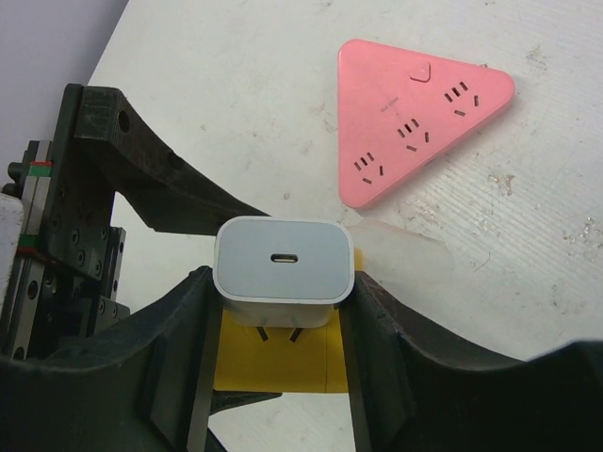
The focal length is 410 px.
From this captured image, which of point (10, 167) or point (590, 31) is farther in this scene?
point (590, 31)

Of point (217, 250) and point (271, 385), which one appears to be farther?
point (271, 385)

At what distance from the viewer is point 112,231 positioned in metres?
0.200

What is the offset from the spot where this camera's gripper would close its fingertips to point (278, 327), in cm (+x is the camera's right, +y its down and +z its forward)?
(-0.1, 2.0, 0.5)

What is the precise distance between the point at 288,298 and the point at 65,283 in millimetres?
94

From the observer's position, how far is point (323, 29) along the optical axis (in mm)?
395

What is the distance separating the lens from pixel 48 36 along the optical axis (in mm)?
516

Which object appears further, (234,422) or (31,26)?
(31,26)

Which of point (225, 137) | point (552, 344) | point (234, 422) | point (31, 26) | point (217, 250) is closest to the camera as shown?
point (217, 250)

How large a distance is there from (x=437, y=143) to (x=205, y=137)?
25.5 cm

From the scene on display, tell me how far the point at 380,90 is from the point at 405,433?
0.292 m

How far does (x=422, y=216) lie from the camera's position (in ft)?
1.109

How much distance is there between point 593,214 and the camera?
286mm

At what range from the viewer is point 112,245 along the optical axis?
0.197 metres

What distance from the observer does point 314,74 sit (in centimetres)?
39.5

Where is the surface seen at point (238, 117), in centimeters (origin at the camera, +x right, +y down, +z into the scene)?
(-6.7, -11.6, 43.2)

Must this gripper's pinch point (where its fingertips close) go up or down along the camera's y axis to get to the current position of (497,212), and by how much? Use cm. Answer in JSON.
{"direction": "up", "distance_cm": 2.8}

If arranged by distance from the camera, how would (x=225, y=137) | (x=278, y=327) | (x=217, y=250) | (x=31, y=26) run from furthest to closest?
(x=31, y=26), (x=225, y=137), (x=278, y=327), (x=217, y=250)

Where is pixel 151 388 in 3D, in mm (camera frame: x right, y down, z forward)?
(-26, 28, 70)

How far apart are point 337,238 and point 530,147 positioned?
0.247 metres

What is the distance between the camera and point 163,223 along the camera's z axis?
0.205m

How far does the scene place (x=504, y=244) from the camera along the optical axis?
0.309 metres

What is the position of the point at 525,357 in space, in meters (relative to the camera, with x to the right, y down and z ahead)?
(0.160, 0.094, 0.296)

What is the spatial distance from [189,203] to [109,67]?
1.521 feet

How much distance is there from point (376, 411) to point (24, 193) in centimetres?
11.9

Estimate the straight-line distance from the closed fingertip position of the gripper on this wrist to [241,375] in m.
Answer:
0.043

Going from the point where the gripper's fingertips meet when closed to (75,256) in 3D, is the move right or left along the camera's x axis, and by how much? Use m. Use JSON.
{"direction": "left", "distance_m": 0.072}
